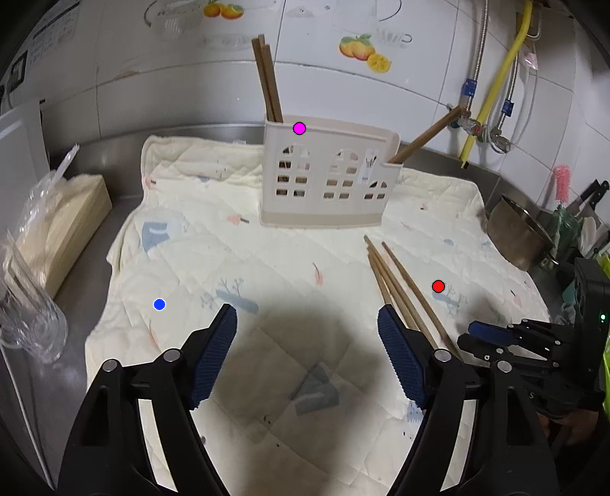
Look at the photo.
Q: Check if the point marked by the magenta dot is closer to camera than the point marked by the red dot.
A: yes
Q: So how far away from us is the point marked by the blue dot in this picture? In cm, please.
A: 19.9 centimetres
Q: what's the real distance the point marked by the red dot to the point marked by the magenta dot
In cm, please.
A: 26.4 centimetres
